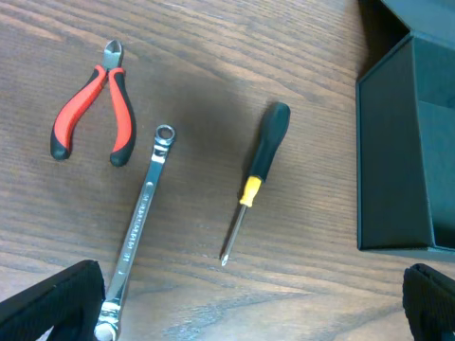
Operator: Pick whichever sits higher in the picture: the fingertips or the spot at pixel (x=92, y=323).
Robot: the fingertips
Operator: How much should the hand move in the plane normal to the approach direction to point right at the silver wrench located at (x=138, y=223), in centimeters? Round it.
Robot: left 8, down 6
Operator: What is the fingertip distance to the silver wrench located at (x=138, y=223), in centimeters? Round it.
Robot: 15
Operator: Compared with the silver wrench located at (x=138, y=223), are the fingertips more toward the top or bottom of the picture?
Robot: bottom
